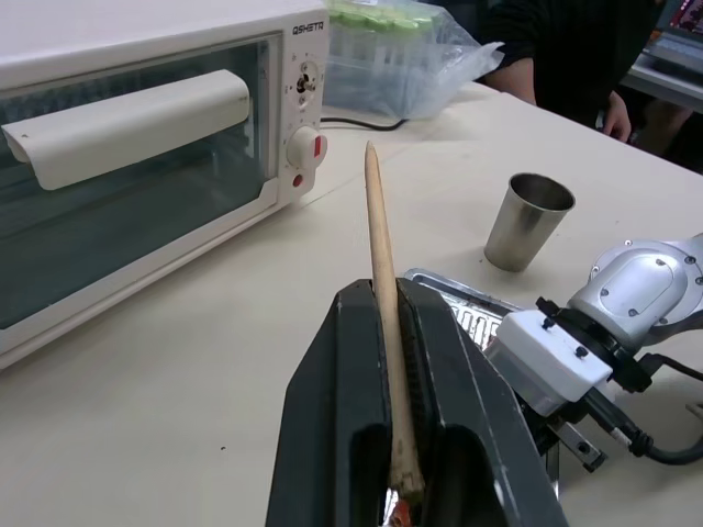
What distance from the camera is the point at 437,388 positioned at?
63mm

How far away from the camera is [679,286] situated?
25.0 centimetres

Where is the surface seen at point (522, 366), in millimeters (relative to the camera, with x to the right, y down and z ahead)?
(98, 57, 241)

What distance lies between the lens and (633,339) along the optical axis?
0.246m

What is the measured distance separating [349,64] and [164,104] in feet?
1.441

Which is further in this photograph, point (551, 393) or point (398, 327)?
point (551, 393)

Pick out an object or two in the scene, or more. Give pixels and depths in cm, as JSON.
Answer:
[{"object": "wooden skewer", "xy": [381, 247], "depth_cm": 10.3}]

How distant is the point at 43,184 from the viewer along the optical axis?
0.634 feet

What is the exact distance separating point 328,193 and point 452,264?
153 mm

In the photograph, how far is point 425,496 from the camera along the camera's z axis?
0.206ft

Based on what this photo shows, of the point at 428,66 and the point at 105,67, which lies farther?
the point at 428,66

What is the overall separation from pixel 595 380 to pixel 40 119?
301 millimetres

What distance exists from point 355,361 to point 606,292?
247 millimetres

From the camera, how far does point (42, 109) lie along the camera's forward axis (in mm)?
201

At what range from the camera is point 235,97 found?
0.256m

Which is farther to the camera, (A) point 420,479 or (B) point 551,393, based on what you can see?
(B) point 551,393

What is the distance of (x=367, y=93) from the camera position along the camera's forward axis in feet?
2.027

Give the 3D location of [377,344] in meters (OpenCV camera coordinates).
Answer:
(0.005, 0.013, 0.069)
